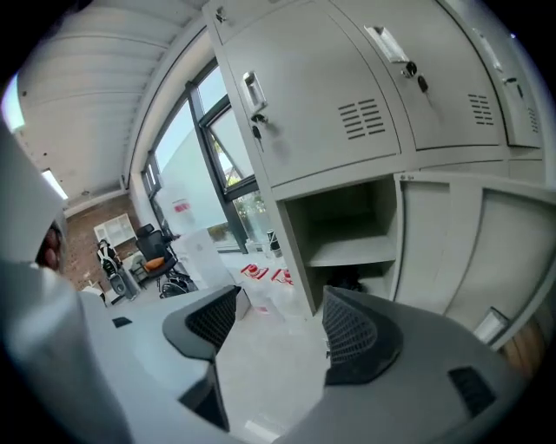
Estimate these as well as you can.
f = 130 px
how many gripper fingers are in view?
two
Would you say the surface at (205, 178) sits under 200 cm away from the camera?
Yep.
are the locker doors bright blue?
no, they're light grey
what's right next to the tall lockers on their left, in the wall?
dark-framed windows
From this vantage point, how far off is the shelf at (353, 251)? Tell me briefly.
The distance between the lens and the shelf at (353, 251) is 34 cm.
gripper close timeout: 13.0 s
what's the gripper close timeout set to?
13.0 s
